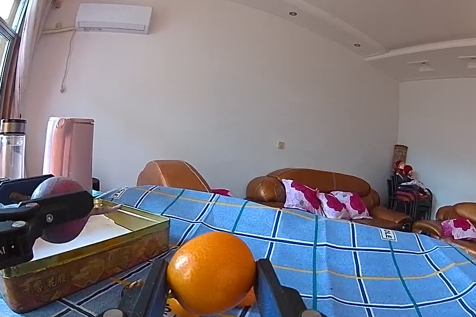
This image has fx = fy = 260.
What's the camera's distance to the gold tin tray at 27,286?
Roughly 7.9 in.
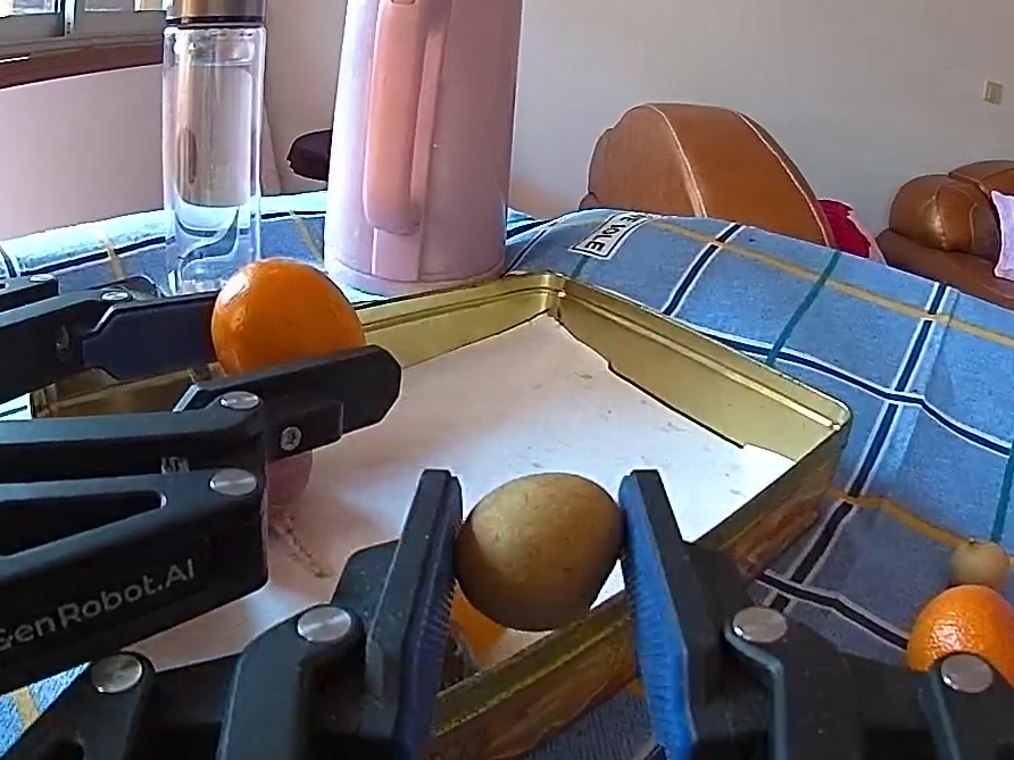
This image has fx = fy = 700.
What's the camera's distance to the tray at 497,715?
Roughly 5.8 in.
